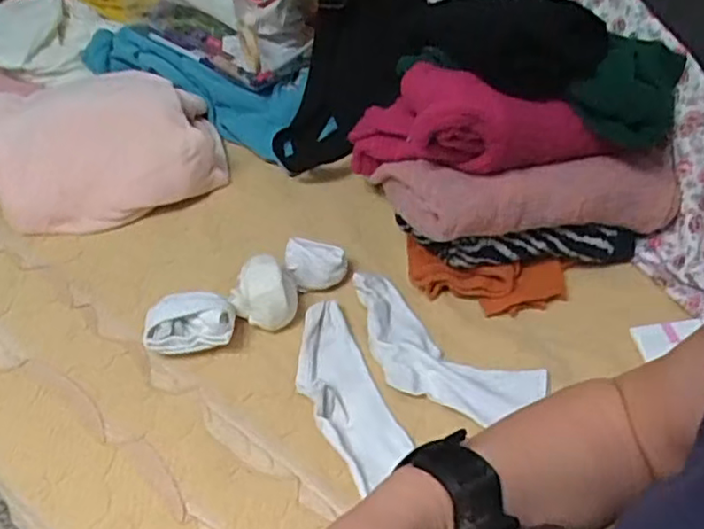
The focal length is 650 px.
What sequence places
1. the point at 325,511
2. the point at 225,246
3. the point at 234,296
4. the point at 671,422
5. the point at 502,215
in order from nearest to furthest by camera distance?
the point at 671,422 < the point at 325,511 < the point at 502,215 < the point at 234,296 < the point at 225,246

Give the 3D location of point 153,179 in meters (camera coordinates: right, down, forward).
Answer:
(-0.263, -0.113, 0.856)

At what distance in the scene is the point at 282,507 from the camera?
0.59 m

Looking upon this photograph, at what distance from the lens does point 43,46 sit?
3.716 feet

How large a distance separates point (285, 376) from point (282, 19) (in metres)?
0.53

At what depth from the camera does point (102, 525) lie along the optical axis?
592mm

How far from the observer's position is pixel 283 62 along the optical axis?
38.78 inches

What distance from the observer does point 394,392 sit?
670 millimetres

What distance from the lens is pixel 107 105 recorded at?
861 millimetres

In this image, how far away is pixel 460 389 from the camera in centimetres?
66.1

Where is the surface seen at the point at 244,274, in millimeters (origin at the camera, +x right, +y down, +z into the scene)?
(-122, 11, 737)

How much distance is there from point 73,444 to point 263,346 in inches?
8.37

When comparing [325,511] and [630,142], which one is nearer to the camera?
[325,511]

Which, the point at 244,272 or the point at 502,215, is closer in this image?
the point at 502,215

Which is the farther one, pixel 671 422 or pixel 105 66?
pixel 105 66

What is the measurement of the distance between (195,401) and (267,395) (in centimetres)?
7.5

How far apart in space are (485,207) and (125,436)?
0.43 m

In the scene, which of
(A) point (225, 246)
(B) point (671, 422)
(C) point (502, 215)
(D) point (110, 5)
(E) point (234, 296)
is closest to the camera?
(B) point (671, 422)

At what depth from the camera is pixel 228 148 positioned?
0.97 m

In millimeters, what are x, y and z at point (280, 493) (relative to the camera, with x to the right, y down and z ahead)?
(-66, 210, 601)

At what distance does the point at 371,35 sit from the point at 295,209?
0.864ft

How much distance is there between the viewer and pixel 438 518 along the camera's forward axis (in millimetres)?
299

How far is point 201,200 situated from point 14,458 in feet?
1.26
